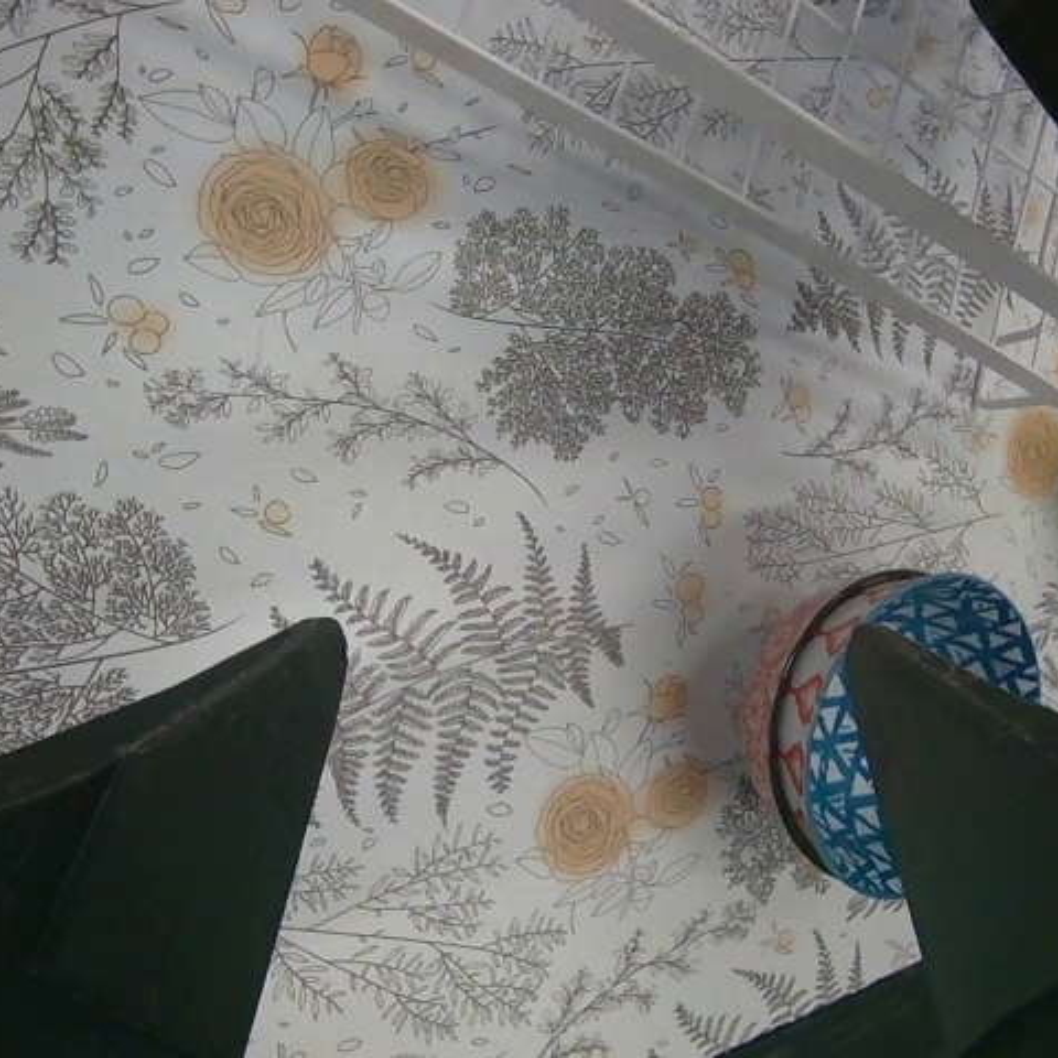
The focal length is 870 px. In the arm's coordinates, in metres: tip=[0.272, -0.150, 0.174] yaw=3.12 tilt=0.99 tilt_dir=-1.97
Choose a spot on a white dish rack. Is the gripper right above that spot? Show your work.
White dish rack: at (774, 100)
Going straight down, the gripper lands at: (370, 594)
Offset right in the picture: about 0.071 m
Offset up in the picture: about 0.130 m
Picture right, in the arm's axes = (cos(yaw), sin(yaw)) = (cos(3.12), sin(3.12)) = (-1.000, 0.022)
Picture up, in the arm's axes = (-sin(yaw), cos(yaw)) = (-0.022, -1.000)
Move = offset right * picture right + offset up * picture up = 0.071 * (-1.000, 0.022) + 0.130 * (-0.022, -1.000) = (-0.074, -0.128) m
Goal = tip + move = (0.272, -0.150) + (-0.074, -0.128) = (0.198, -0.278) m
Distance to move = sqrt((-0.074)^2 + (-0.128)^2) = 0.148 m
Lined up (within 0.02 m)? 0.148 >= 0.02, so no
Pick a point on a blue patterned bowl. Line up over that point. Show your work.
Blue patterned bowl: at (955, 616)
Going straight down, the gripper lands at: (370, 594)
Offset right in the picture: about 0.205 m
Offset up in the picture: about -0.010 m
Picture right, in the arm's axes = (cos(yaw), sin(yaw)) = (cos(3.12), sin(3.12)) = (-1.000, 0.022)
Picture up, in the arm's axes = (-sin(yaw), cos(yaw)) = (-0.022, -1.000)
Move = offset right * picture right + offset up * picture up = 0.205 * (-1.000, 0.022) + (-0.010) * (-0.022, -1.000) = (-0.205, 0.015) m
Goal = tip + move = (0.272, -0.150) + (-0.205, 0.015) = (0.067, -0.135) m
Distance to move = sqrt((-0.205)^2 + 0.015^2) = 0.206 m
Lined up before the move (within 0.02 m)? 0.206 >= 0.02, so no
